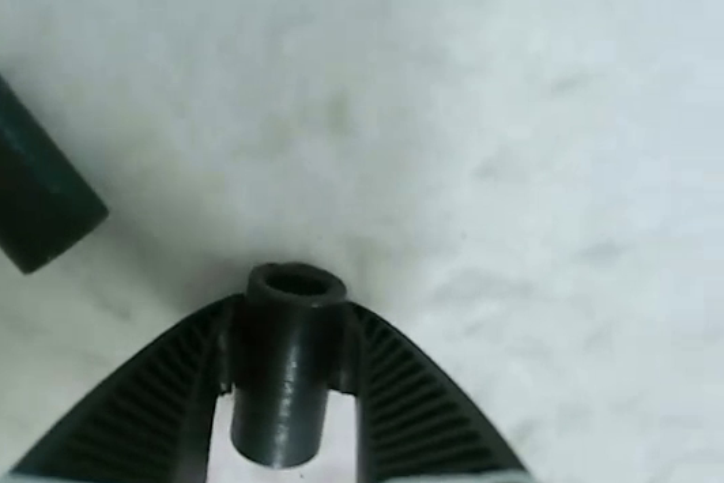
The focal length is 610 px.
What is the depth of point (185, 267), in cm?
13.2
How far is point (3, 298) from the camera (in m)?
0.131
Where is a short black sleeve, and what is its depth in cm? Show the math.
Position in the image: (290, 366)
Endpoints: (291, 263), (291, 467)
Size in the image = 467 − 263 = 204 px
True size ≈ 4.2 cm
Depth = focal length × true size / size in the image = 610 × 4.2 / 204 = 12.6 cm
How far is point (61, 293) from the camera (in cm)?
13.2
